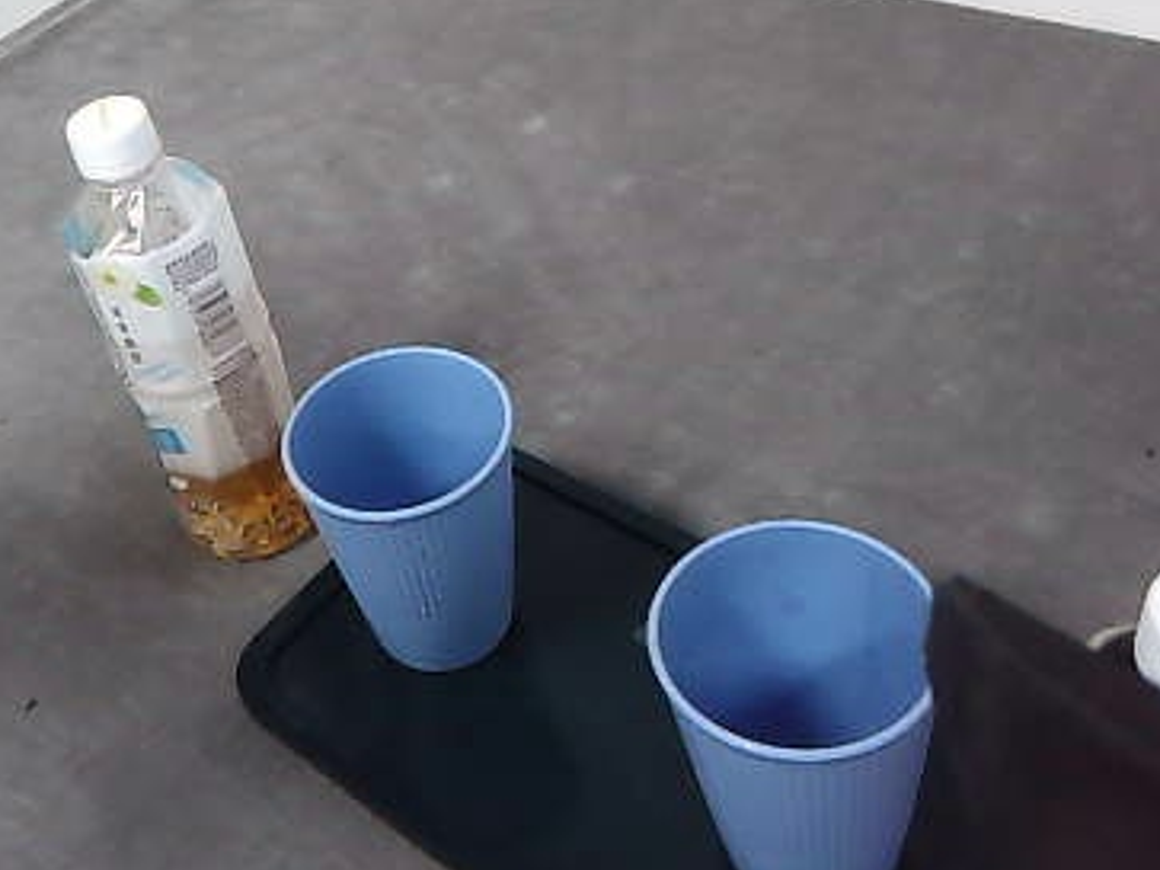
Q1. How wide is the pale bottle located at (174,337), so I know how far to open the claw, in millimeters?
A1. Approx. 62 mm.

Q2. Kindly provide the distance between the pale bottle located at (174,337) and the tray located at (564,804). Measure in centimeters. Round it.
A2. Approx. 22 cm.

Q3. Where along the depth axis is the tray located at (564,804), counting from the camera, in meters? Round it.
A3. Approx. 0.50 m.

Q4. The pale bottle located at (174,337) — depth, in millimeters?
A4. Approx. 537 mm.

